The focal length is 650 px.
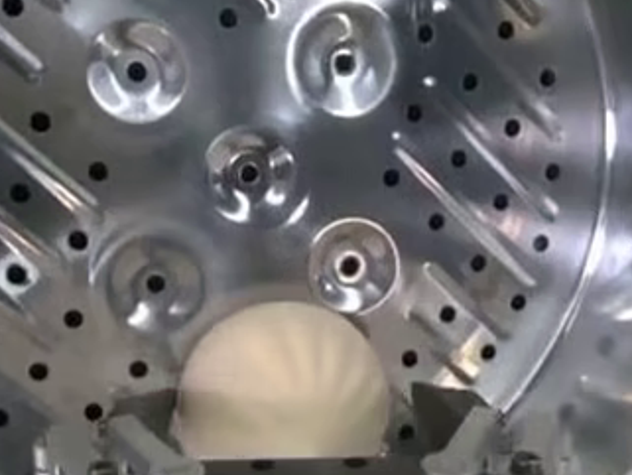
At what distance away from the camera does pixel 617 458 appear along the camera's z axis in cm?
20.6

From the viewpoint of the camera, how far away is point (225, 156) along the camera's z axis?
0.230 m

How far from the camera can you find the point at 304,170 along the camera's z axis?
0.237 metres

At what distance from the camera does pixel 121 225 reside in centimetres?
22.4

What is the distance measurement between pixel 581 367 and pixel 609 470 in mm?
49

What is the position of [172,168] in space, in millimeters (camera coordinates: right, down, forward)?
(-51, -24, 226)

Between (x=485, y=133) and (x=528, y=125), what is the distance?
0.018 m

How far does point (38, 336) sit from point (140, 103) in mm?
89

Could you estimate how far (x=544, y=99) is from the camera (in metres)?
0.252

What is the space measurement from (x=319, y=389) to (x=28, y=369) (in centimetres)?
10.4

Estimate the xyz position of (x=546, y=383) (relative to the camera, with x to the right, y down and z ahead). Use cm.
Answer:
(9.0, 5.7, 25.8)

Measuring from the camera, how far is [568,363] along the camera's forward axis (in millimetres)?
253

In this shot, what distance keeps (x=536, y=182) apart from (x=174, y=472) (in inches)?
7.01

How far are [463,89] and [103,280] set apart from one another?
5.85 inches

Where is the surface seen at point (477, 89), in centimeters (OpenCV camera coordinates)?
(5.9, -5.5, 24.6)

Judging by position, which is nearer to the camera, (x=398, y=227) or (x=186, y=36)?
(x=186, y=36)

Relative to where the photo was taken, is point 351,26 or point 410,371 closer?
point 351,26

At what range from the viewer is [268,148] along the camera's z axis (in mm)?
233

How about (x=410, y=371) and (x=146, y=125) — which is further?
(x=410, y=371)

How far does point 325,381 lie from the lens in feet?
0.743

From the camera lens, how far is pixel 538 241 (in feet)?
0.862
